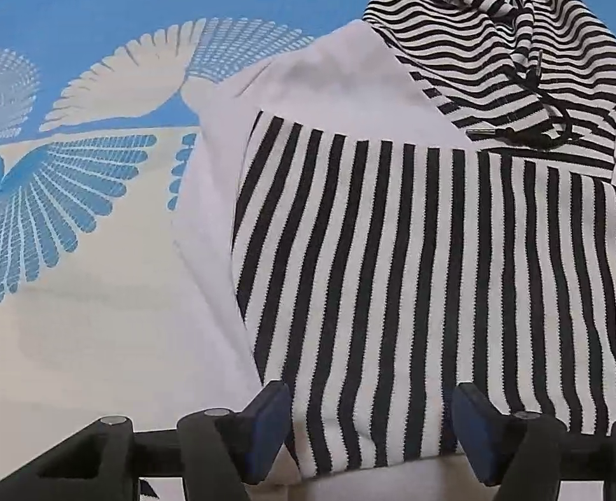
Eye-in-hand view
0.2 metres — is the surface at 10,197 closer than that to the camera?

no

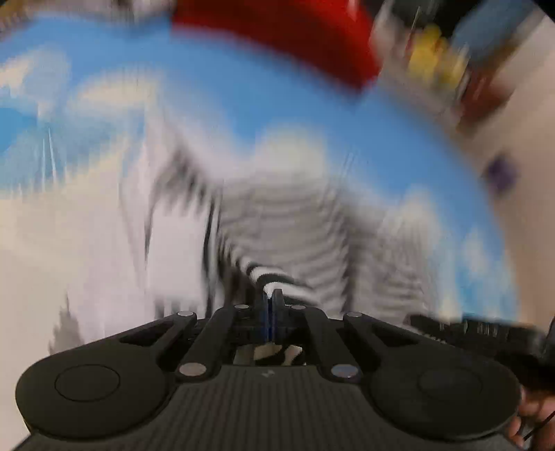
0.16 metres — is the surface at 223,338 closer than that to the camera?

yes

